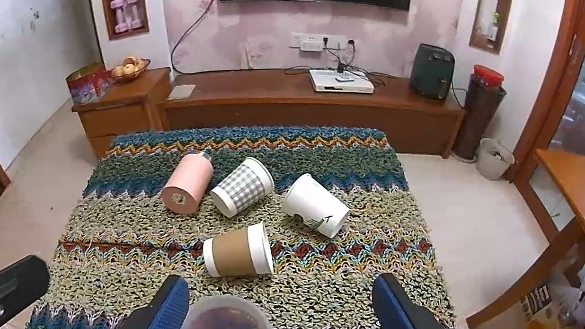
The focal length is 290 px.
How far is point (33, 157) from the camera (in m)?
1.692
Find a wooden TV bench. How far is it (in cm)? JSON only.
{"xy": [310, 102], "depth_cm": 140.2}
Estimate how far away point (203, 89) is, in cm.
148.6
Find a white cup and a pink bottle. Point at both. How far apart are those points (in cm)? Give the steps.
White cup: pixel (314, 205), depth ≈ 41.7 cm
Pink bottle: pixel (187, 183), depth ≈ 44.6 cm
Gap across the image ≈ 19.8 cm
Depth gap = 44.6 − 41.7 = 2.9 cm
Straight-line distance = √(gap across the image² + depth gap²) = √(19.8² + 2.9²) = 20.0 cm
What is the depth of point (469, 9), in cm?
121.7
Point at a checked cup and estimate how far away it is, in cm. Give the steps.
Pixel: (242, 187)
Edge pixels: (229, 174), (255, 203)
Span in the image = √((255 − 229)² + (203 − 174)²) = 39 px
True span ≈ 6.2 cm
Depth = focal length × true span ÷ span in the image = 290 × 6.2 ÷ 39 = 46.1 cm
